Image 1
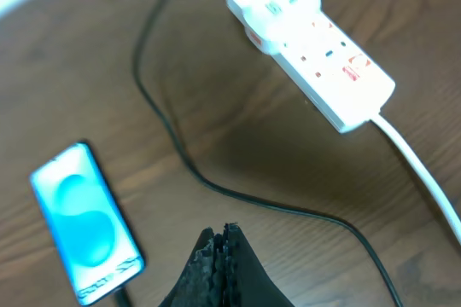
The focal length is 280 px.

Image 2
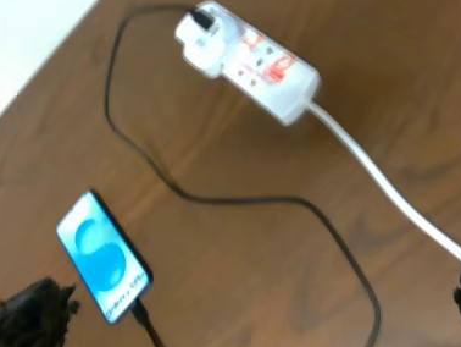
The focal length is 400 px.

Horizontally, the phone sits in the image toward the left.
